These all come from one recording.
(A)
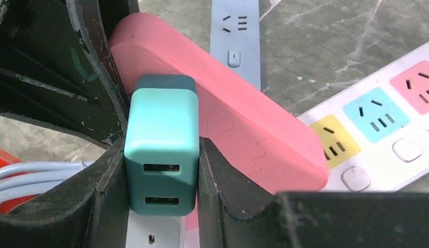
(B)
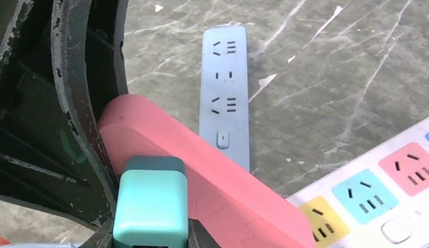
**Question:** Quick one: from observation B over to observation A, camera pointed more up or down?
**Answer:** Down

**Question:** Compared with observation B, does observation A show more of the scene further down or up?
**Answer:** Down

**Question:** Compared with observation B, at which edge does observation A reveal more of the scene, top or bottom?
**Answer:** Bottom

